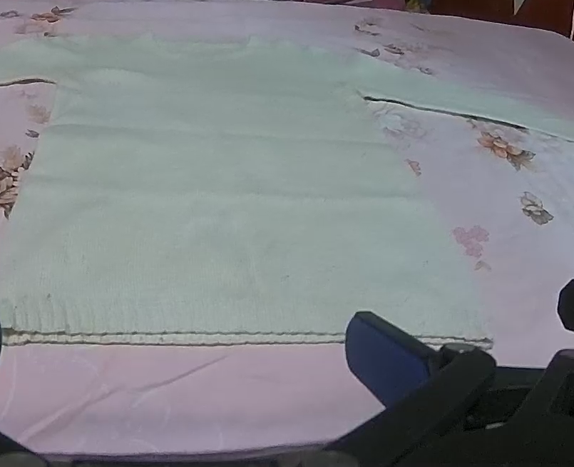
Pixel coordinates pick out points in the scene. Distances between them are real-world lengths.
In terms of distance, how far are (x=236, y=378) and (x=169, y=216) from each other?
149 millimetres

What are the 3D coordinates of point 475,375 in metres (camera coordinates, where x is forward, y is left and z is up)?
(0.094, -0.037, -0.027)

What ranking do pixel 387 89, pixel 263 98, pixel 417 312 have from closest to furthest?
pixel 417 312 → pixel 263 98 → pixel 387 89

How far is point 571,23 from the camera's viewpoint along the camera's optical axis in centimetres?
121.5

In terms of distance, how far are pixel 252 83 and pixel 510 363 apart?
0.43 metres

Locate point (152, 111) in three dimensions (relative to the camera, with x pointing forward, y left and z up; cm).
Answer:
(52.0, 13.6, 12.4)

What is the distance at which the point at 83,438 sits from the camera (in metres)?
0.24

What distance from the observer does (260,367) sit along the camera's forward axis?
0.30m

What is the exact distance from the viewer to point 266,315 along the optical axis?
0.33 meters

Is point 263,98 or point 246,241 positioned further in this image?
point 263,98

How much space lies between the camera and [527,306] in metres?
0.39

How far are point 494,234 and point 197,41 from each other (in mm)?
484

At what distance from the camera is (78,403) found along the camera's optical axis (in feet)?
0.84

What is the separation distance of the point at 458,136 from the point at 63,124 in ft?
1.45

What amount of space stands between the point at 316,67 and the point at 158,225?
40.2 cm

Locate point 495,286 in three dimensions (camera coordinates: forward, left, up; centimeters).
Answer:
(40.2, -16.8, -4.4)

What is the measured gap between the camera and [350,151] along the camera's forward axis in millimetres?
523

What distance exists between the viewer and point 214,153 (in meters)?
0.47

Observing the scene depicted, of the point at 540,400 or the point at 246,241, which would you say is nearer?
the point at 540,400

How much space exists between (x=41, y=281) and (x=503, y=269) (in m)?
0.35

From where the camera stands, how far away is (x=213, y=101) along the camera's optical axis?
1.836ft

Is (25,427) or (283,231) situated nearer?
(25,427)

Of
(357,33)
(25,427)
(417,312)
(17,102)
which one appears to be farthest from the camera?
(357,33)
